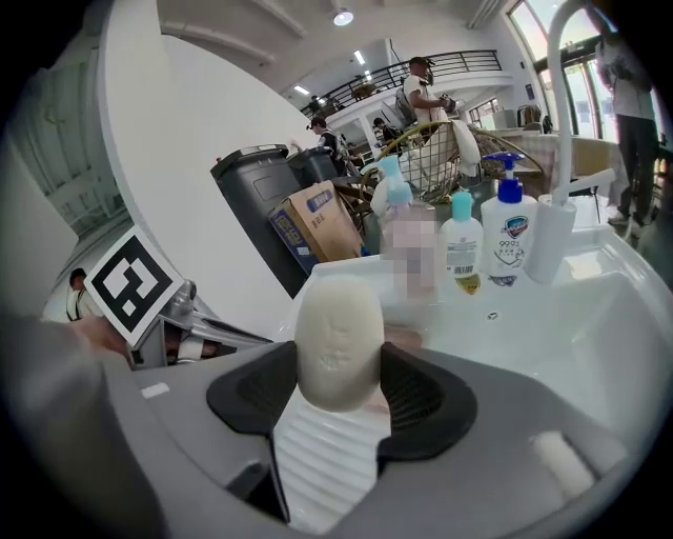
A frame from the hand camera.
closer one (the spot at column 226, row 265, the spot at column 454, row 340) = spot at column 454, row 340
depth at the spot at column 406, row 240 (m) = 0.185
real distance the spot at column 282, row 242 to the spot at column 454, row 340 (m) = 0.807
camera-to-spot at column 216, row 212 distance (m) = 0.396
